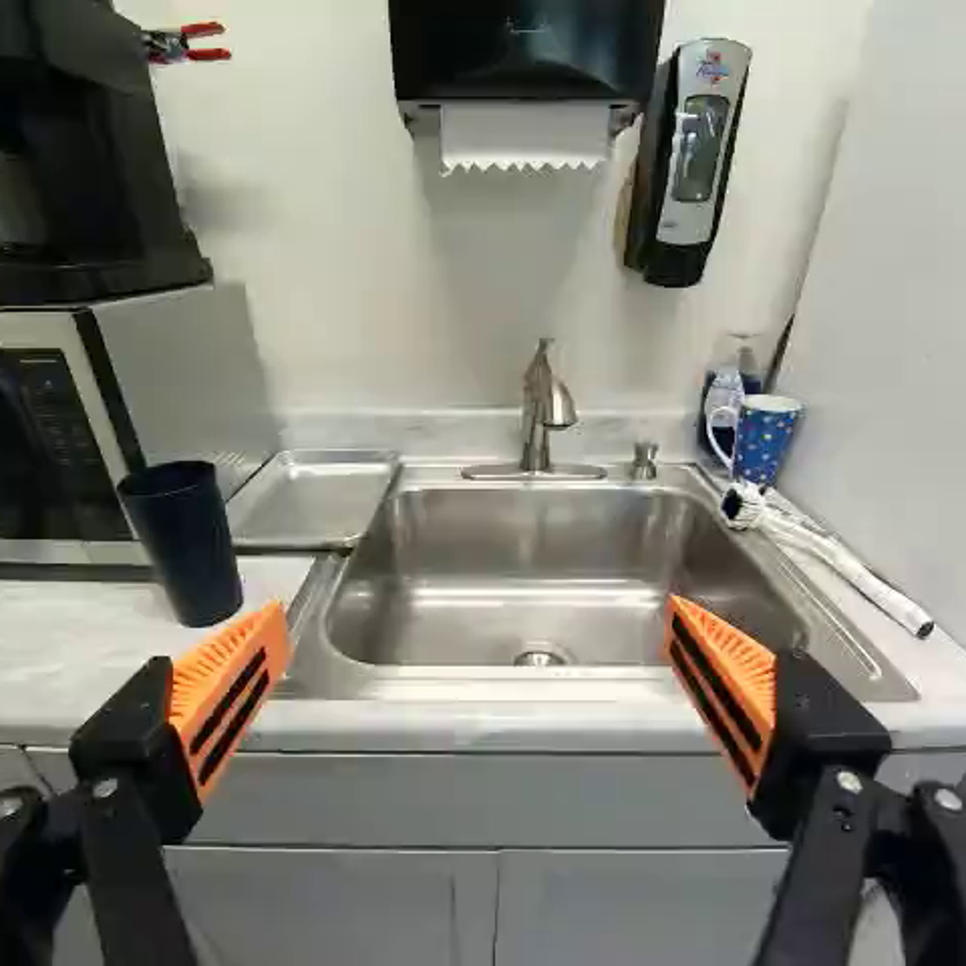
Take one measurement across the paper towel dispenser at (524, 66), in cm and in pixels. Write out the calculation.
Actual size: about 27.5 cm
Edge pixels: (393, 66), (655, 66)
Apparent size = 655 - 393 = 262 px
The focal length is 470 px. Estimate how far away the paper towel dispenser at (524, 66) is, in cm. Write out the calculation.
Distance = focal length * actual size / apparent size = 470 * 27.5 / 262 = 49.3 cm
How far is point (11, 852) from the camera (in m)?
0.09
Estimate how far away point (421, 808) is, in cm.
44.5
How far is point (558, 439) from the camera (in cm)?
86.2
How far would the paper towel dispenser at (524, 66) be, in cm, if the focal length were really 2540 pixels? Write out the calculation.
Distance = focal length * actual size / apparent size = 2540 * 27.5 / 262 = 266.6 cm
